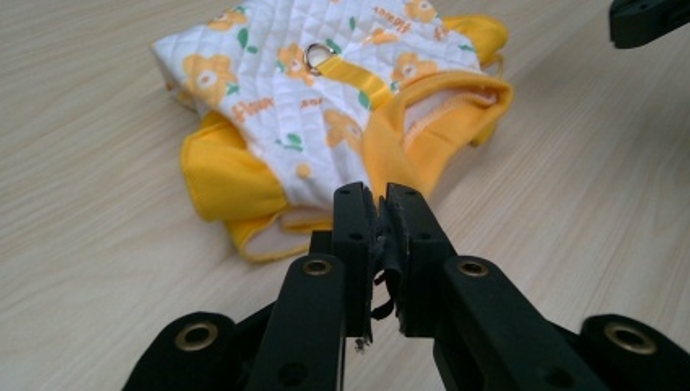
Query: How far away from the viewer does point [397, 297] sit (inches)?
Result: 3.3
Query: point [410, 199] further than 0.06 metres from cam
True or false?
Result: True.
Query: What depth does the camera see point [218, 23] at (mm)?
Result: 197
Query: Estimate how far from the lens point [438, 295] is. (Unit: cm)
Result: 7.6
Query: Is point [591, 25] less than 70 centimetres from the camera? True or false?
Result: True.
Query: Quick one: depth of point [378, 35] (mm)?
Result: 239
